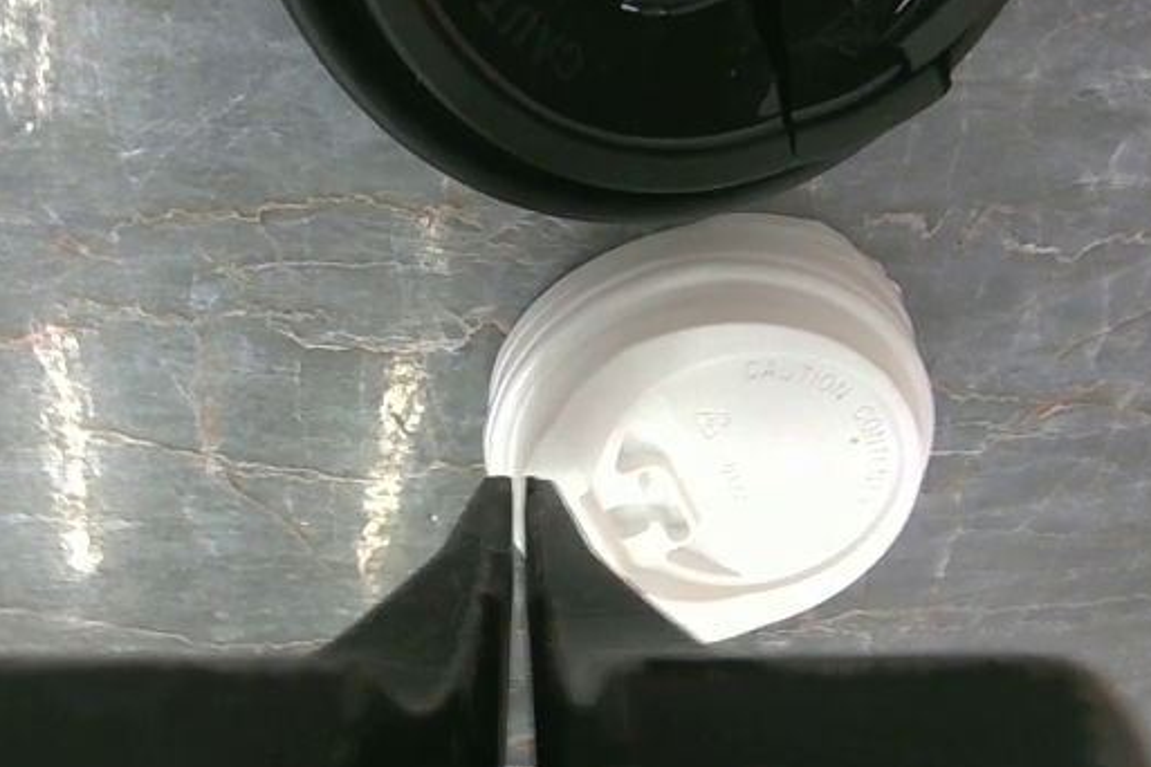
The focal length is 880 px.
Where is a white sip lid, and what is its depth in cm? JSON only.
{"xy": [716, 391], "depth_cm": 15.6}
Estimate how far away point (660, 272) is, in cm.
15.4
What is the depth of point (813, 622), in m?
0.263
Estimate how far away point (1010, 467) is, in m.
0.224
